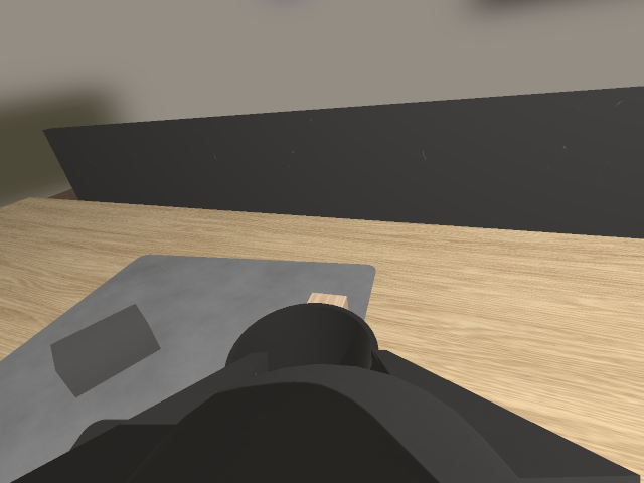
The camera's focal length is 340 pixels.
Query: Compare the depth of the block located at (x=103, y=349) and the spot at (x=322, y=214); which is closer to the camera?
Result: The block located at (x=103, y=349).
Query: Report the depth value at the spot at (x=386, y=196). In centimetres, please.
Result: Approx. 55.2 cm.
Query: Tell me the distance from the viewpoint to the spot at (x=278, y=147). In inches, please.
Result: Approx. 23.1 in.
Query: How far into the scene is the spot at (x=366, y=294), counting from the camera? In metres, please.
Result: Approx. 0.329 m.
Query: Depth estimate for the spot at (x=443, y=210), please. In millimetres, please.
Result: Approx. 527 mm.
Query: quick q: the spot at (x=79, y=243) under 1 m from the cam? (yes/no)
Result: Yes.
